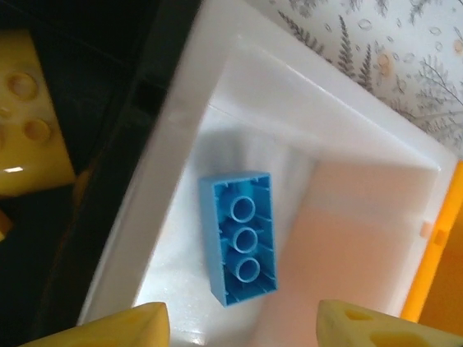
Prompt: Sideways move to line up with the orange-yellow bin at (451,298), please.
Response: 14.2 centimeters right

Prompt: Is the gap between the fingertips and the white bin at (284,127) smaller than 5 centimeters? Return a boolean.
Response: false

Prompt: Aligning with the small blue plastic brick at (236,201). Lateral correction? Vertical correction?
Response: 0.2 centimeters left, 0.3 centimeters up

Prompt: fingertips to the small yellow lego at (18,151) under 4.2 centimeters? Return a boolean.
Response: false

Prompt: Teleop check — nudging the hand 5 centimeters forward, would it still be short of the orange-yellow bin at (451,298)? Return a boolean.
Response: true

Prompt: please estimate depth for the small blue plastic brick
Response: around 15.5 centimeters

